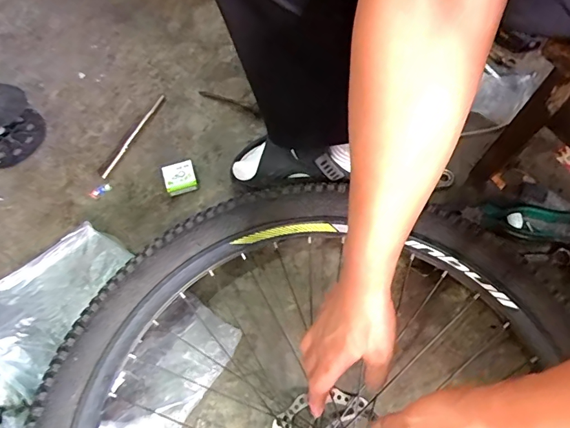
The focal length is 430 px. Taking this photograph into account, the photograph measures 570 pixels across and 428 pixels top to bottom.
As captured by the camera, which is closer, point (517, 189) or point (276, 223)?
point (276, 223)

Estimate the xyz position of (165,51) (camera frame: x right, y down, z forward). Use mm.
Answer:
(-219, -298, 789)

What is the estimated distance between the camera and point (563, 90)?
1.478ft

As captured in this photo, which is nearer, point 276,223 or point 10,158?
point 276,223

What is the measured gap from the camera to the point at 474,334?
0.554 metres

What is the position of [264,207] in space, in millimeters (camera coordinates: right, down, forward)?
(-26, -9, 559)

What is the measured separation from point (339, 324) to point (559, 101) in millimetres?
336

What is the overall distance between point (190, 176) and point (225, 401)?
324 millimetres

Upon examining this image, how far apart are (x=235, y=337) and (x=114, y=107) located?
44.9 cm

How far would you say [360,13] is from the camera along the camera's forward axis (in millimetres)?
277

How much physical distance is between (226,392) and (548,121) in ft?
1.638

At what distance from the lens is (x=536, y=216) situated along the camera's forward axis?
2.009ft

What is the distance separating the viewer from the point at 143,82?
754 mm

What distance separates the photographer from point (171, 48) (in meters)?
0.795

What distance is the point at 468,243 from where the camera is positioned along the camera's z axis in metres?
0.538

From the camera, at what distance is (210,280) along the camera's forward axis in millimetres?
589

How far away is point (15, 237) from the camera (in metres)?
0.628

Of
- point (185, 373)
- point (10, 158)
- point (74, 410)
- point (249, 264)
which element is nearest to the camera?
point (74, 410)

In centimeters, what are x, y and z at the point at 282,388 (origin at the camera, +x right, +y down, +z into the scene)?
(-0.3, 21.8, 53.8)

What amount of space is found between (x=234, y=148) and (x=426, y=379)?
17.18 inches

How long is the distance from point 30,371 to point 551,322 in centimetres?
62.2

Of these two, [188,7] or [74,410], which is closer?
[74,410]

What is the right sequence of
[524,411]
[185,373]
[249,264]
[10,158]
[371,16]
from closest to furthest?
[371,16] < [524,411] < [185,373] < [249,264] < [10,158]
